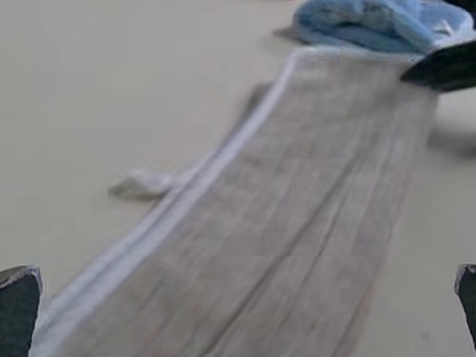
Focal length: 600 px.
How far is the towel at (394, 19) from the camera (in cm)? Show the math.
Actual span: about 16.3 cm
Edge pixels: (299, 7), (472, 29)
Apparent span = sqrt((472 - 299)^2 + (29 - 7)^2) = 174 px
Depth = focal length * actual span / apparent span = 600 * 16.3 / 174 = 56.2 cm
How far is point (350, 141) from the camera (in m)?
0.371
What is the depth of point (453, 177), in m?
0.372
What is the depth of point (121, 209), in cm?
28.7
